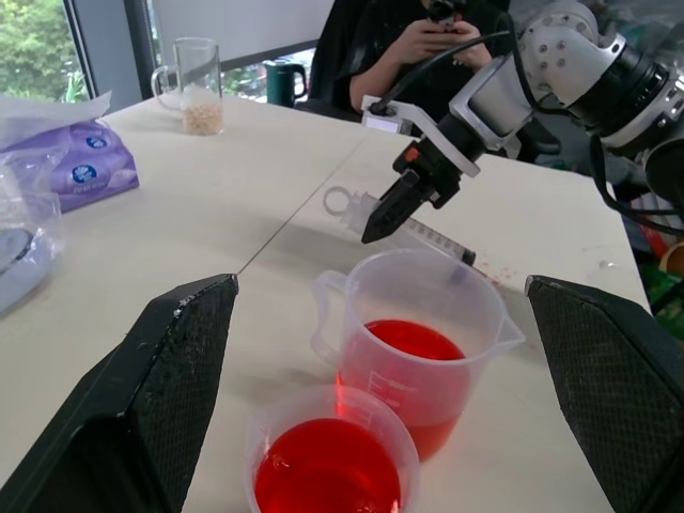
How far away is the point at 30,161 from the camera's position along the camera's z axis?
0.40 m

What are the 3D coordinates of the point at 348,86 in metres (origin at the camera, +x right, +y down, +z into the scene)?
(0.016, -0.476, 1.159)

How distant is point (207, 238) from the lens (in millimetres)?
424

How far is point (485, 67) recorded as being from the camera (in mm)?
336

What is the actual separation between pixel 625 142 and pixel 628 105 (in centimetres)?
2.7

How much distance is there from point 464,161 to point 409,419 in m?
0.21

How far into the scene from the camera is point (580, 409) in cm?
7.9

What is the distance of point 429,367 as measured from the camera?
0.731 ft

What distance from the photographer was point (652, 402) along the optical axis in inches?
2.41

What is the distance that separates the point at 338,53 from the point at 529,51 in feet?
3.20

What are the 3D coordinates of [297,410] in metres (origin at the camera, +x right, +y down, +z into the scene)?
(-0.025, 0.083, 0.227)

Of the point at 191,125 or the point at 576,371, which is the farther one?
the point at 191,125

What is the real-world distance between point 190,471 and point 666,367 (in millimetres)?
78

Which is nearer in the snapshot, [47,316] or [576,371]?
[576,371]

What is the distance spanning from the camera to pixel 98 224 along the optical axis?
41.8 cm

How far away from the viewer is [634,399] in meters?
0.07

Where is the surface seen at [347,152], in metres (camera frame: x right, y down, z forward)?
(0.007, -0.160, 0.636)

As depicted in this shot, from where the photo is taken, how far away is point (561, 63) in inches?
11.92

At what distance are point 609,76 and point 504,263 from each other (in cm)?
20.2

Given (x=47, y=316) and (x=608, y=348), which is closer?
(x=608, y=348)

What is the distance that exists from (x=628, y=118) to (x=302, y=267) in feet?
0.95

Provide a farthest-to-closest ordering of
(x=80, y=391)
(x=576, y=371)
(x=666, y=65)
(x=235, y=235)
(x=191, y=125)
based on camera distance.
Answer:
(x=191, y=125)
(x=235, y=235)
(x=666, y=65)
(x=576, y=371)
(x=80, y=391)

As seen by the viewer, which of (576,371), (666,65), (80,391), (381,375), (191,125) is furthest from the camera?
(191,125)
